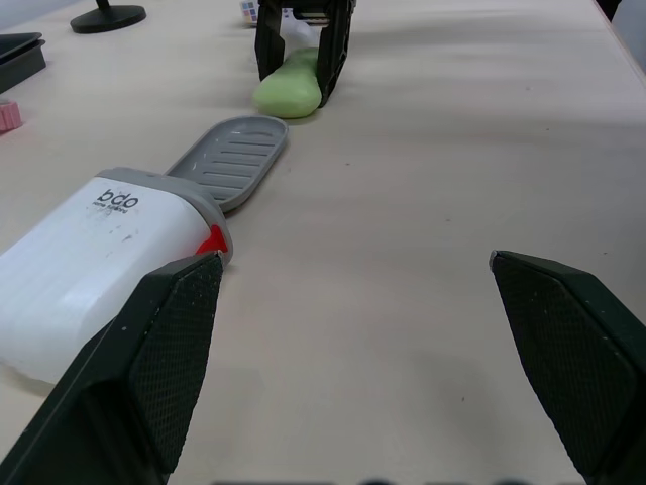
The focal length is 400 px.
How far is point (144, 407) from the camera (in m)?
0.061
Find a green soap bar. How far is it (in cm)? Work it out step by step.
Pixel: (288, 93)
Edge pixels: (257, 87), (317, 82)
Span in the image = √((317 - 257)² + (87 - 82)²) = 60 px
True span ≈ 4.0 cm
Depth = focal length × true span / span in the image = 400 × 4.0 / 60 = 26.7 cm
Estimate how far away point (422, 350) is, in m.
0.124
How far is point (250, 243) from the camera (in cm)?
17.6
